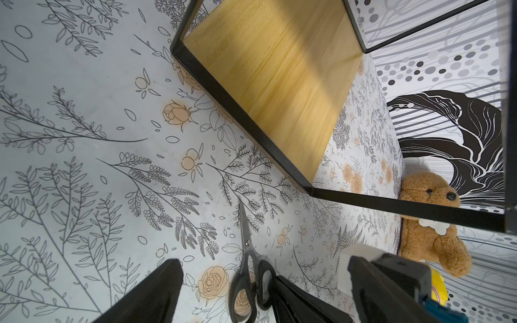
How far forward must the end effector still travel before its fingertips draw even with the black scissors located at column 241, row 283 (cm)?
Close to 4.8 cm.
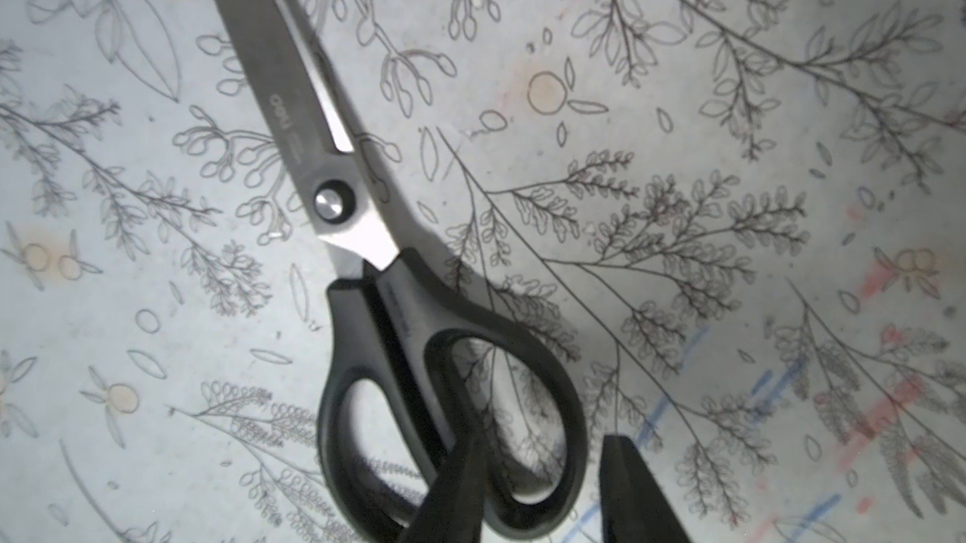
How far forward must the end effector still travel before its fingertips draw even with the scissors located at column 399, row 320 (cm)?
Close to 2.1 cm.
